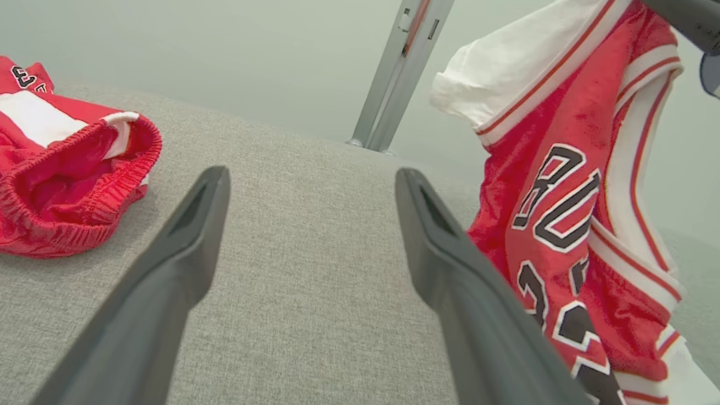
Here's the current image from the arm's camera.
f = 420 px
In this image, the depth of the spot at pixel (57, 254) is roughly 21.9 cm.
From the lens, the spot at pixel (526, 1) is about 71.1 cm away.
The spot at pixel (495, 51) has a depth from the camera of 32.1 cm.
